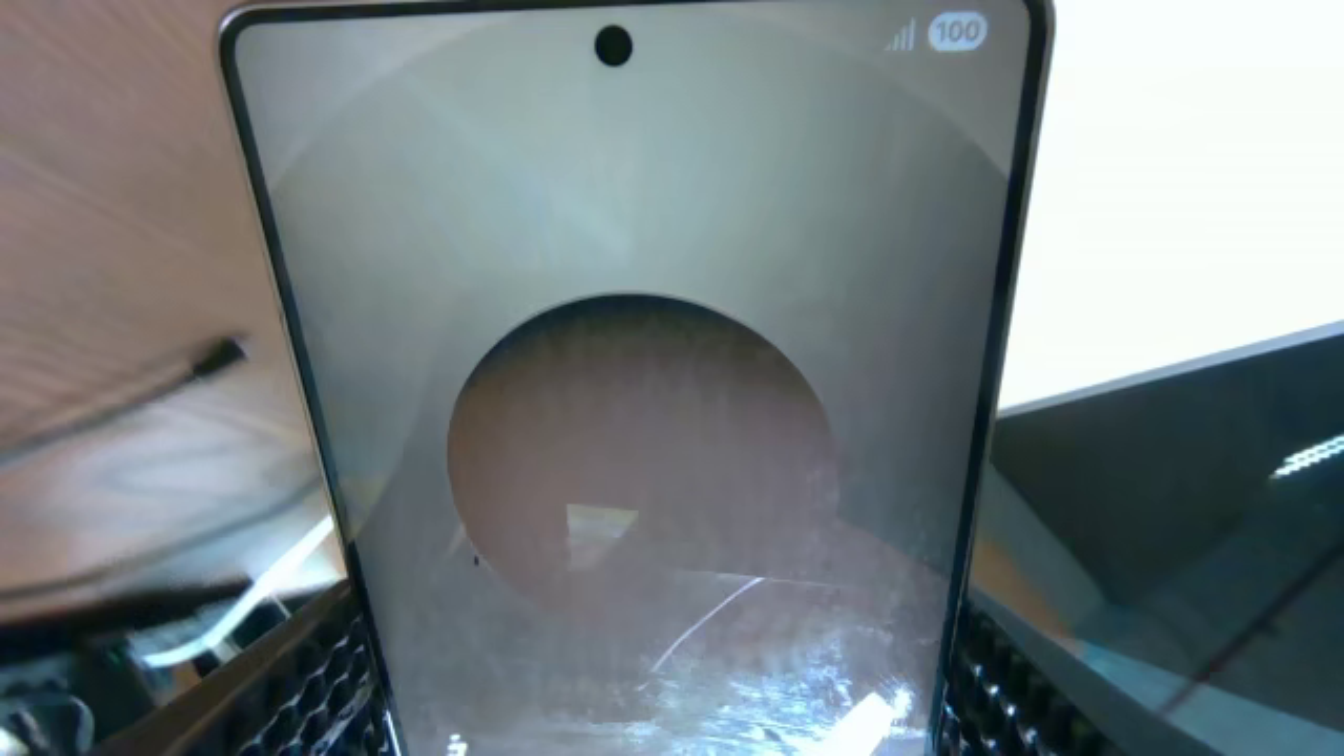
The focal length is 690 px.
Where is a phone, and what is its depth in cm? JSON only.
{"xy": [641, 217], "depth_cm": 7.3}
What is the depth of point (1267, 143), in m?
0.339
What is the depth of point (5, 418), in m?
0.291
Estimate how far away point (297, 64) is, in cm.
6.9
